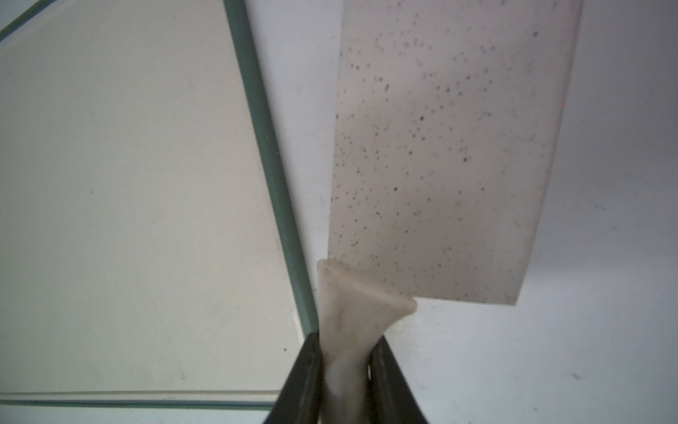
How distant is the surface at (191, 207) from the white knife at pixel (440, 147)? (in inches)

5.9

If you measured straight from the surface at (133, 106) to the surface at (152, 104) with a ruler, what would you get? (in inches)

0.6

Give an estimate of the distance between the surface at (174, 325) and the surface at (59, 151). (in inches)

5.8

Report the depth value at the surface at (273, 342). (in inches)

6.0

What is the distance between the surface at (273, 342) and the surface at (156, 31), measured point to point? (in inches)

7.6

How far into the scene is the white knife at pixel (440, 147), counting from the camera? (in inches)

3.2

